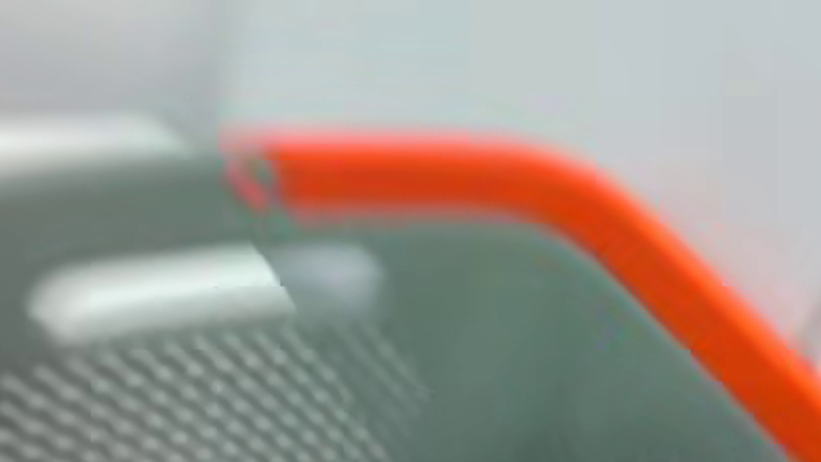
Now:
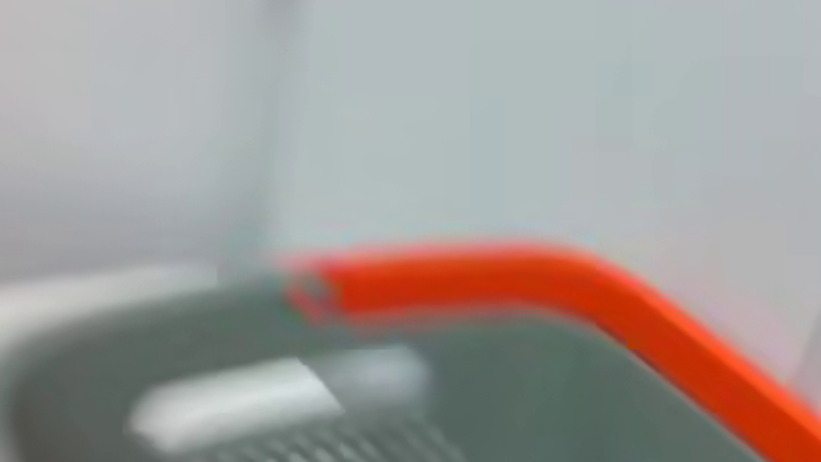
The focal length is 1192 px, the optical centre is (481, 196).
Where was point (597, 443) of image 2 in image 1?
[562, 372]
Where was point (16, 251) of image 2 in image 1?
out of view
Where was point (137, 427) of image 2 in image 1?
[35, 312]
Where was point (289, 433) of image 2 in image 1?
[216, 331]
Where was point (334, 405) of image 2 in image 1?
[271, 304]
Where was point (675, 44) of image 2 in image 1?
out of view
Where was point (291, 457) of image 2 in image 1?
[216, 357]
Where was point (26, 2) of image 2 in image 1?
out of view
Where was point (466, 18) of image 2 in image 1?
out of view
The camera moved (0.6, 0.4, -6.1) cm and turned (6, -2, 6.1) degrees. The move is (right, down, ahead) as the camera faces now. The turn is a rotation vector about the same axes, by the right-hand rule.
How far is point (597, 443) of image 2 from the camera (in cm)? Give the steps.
Match in image 1: (562, 372)
Lens distortion: small
Corrected for the turn = (562, 372) rotated by (-6, 2, -6.1) degrees = (631, 490)
Disparity in y = 490 − 443 = 47 px
Pixels from centre = 490 − 196 = 294 px
Depth = (focal length × move down − pixels from centre × move ahead) ÷ disparity = (1192 × 0.4 − 294 × (-6.1)) ÷ 47 = (476.8 − (-1793.4)) ÷ 47 = 2270.2 ÷ 47 = 48.3 cm
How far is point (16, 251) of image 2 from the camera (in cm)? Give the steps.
Match in image 1: out of view, so can't triangulate
Depth by eye ≈ 74.8 cm
